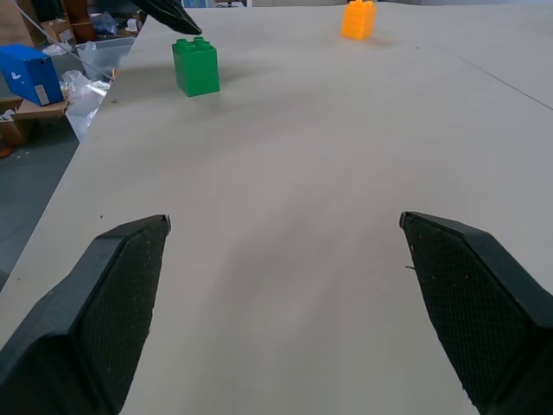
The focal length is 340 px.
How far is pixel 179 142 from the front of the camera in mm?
264

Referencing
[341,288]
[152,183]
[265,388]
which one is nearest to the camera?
[265,388]

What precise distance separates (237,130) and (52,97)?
1.533m

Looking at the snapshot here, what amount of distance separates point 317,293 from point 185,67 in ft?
0.776

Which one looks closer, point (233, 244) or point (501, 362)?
point (501, 362)

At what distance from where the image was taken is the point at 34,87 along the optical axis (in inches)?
54.37

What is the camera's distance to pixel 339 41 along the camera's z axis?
0.475 m

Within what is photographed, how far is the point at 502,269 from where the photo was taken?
2.57 inches

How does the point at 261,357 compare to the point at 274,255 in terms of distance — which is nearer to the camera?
the point at 261,357

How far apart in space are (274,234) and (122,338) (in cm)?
11.8

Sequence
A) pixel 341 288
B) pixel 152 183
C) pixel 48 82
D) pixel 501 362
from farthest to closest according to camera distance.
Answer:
pixel 48 82 → pixel 152 183 → pixel 341 288 → pixel 501 362

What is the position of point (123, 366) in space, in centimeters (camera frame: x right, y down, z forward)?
(-3.0, 3.3, 6.9)

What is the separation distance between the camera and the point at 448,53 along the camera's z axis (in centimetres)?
43.8

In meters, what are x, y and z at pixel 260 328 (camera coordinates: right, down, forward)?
(-0.005, 0.050, 0.138)

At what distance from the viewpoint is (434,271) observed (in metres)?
0.085

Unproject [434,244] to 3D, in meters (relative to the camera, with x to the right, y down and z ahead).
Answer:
(0.041, 0.010, 0.085)

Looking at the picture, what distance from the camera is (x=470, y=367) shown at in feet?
0.229

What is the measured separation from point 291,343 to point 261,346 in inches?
0.47

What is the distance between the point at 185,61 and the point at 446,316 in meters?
0.286

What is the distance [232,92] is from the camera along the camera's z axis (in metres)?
0.336

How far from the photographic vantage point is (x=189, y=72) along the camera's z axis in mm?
301

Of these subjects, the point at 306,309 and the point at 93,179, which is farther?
the point at 93,179
